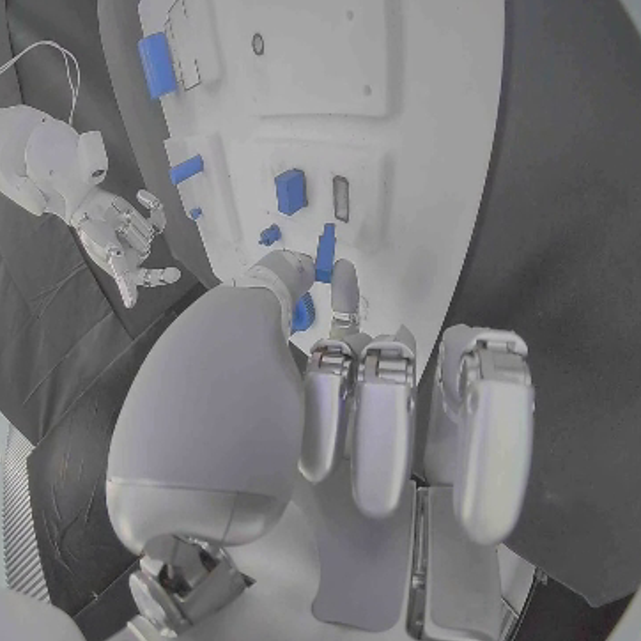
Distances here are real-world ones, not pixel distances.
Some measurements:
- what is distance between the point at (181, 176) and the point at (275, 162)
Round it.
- 13 cm
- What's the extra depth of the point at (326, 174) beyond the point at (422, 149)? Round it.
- 4 cm
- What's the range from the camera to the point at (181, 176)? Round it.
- 21 cm
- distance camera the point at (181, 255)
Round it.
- 56 cm
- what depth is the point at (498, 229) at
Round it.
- 10 cm
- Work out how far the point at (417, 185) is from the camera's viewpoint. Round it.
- 12 cm
